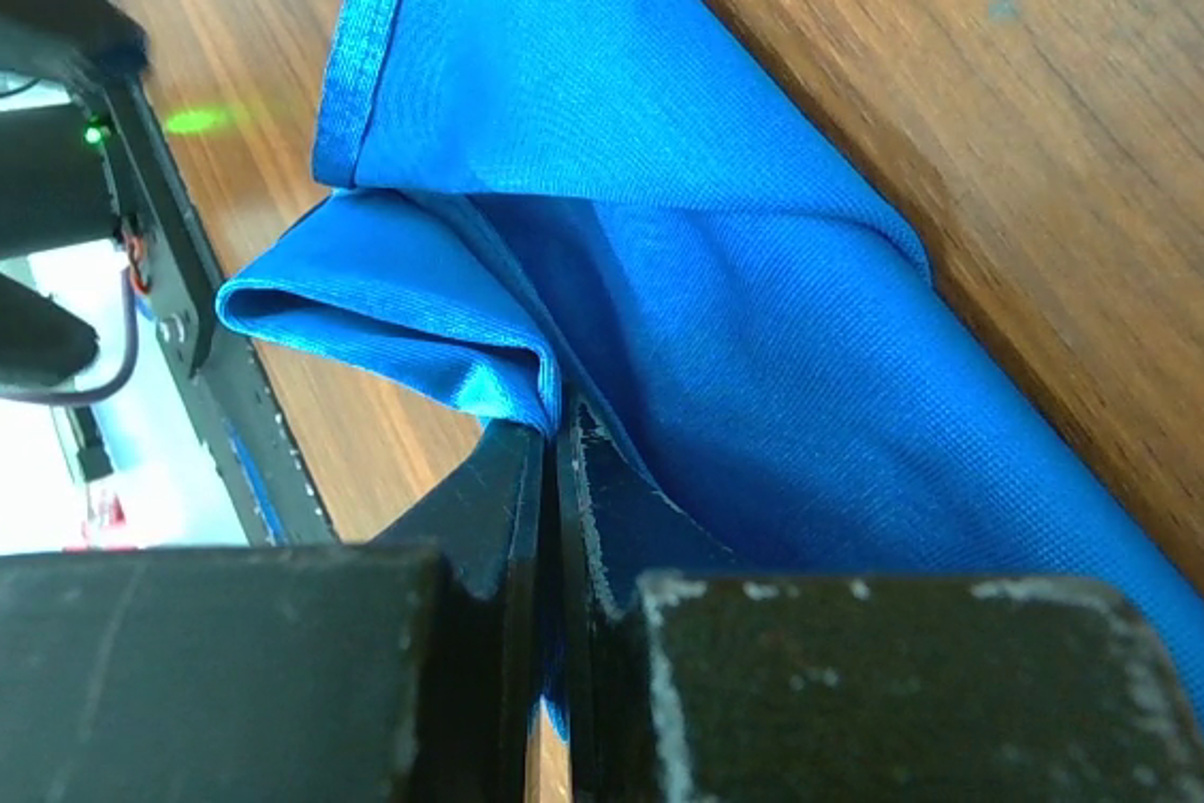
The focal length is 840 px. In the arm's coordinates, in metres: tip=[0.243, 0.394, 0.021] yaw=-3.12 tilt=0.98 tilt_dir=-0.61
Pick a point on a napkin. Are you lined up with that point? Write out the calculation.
Napkin: at (716, 184)
Where the gripper would land if it went straight down: (590, 390)
Offset right in the image ≈ 0.038 m
Offset up in the image ≈ 0.047 m
Image right, in the arm's axes = (cos(yaw), sin(yaw)) = (cos(-3.12), sin(-3.12)) = (-1.000, -0.022)
Image up, in the arm's axes = (-sin(yaw), cos(yaw)) = (0.022, -1.000)
Move = offset right × image right + offset up × image up = 0.038 × (-1.000, -0.022) + 0.047 × (0.022, -1.000) = (-0.037, -0.048) m
Goal = tip + move = (0.243, 0.394) + (-0.037, -0.048) = (0.206, 0.346) m
Distance to move = √((-0.037)² + (-0.048)²) = 0.061 m
Lined up (within 0.02 m)? 0.061 ≥ 0.02, so no
